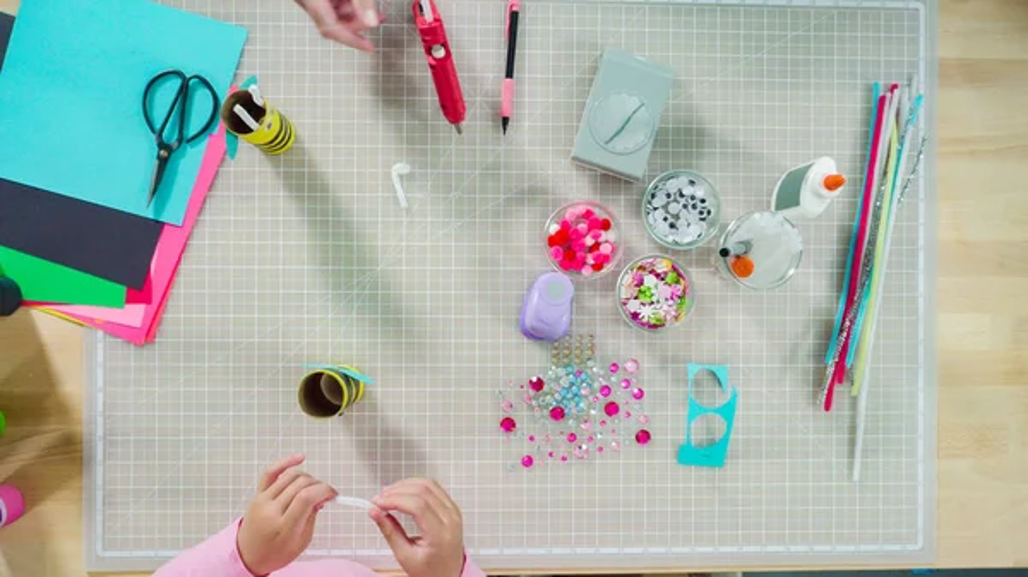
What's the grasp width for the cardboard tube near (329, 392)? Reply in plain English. To grasp the cardboard tube near (329, 392), the gripper must open about 4.8 centimeters.
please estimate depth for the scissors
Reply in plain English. The depth of the scissors is 97.9 centimeters.
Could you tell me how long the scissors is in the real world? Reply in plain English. Lengthwise, the scissors comes in at around 14.1 centimeters.
